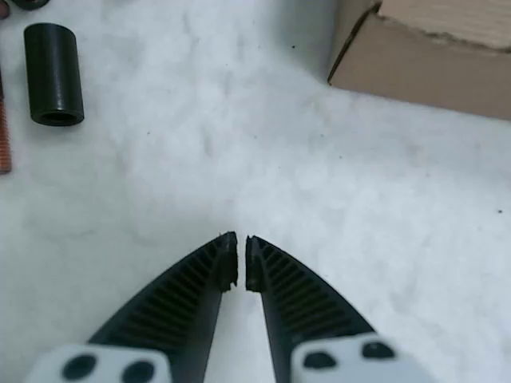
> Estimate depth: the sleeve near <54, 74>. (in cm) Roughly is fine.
14
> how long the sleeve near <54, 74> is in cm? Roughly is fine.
4
